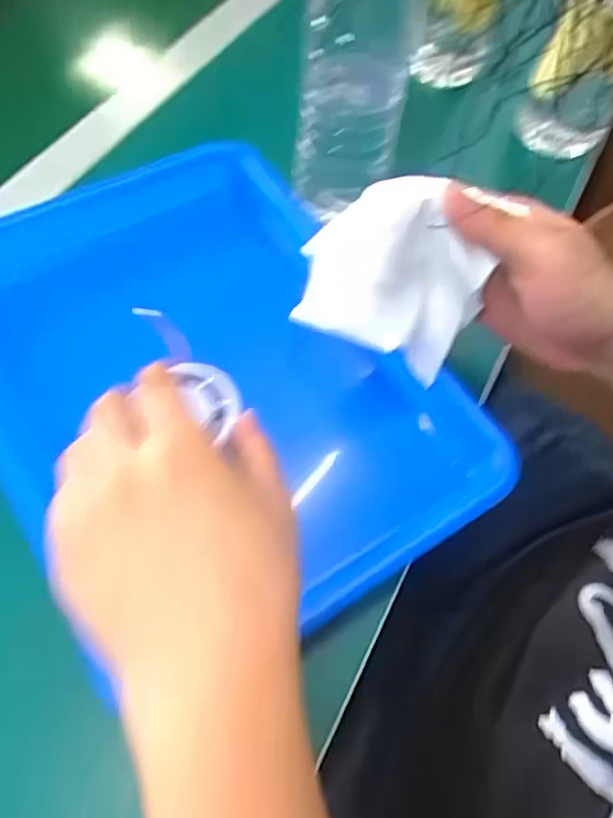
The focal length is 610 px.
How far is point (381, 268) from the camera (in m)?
0.33
